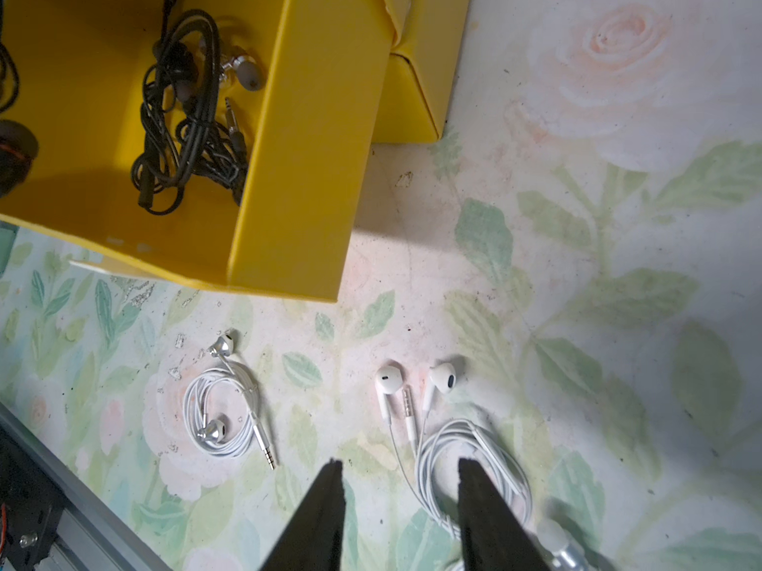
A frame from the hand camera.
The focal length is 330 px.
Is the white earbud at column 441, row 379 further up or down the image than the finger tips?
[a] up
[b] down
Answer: a
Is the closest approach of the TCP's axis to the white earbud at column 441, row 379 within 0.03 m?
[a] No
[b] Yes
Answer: a
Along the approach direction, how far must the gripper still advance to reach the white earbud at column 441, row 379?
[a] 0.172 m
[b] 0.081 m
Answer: b
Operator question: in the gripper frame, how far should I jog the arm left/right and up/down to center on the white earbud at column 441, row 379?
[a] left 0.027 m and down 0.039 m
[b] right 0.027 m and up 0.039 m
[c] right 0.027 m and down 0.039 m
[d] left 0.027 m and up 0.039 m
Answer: c
